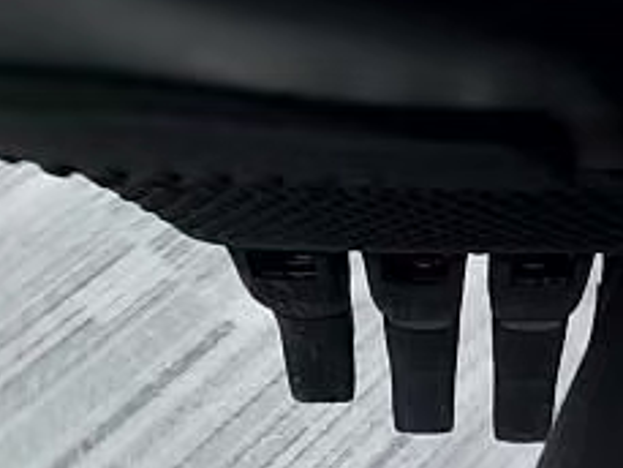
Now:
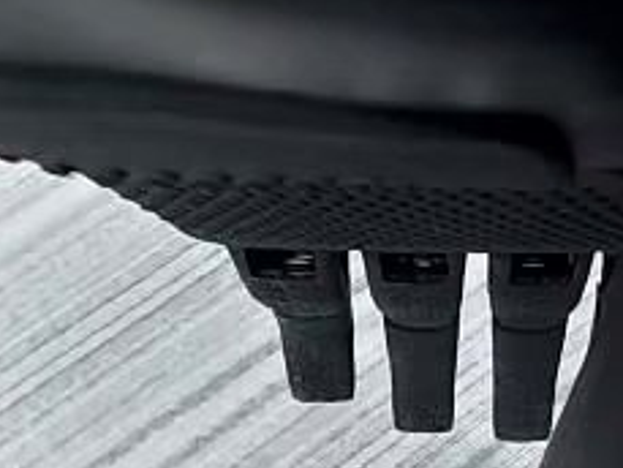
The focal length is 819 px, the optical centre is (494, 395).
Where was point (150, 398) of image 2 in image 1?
out of view
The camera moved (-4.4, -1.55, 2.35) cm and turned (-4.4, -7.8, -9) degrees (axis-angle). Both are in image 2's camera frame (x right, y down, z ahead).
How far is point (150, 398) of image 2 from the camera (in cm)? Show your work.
Same point in image 1: out of view, so can't triangulate
Depth by eye ≈ 58.1 cm
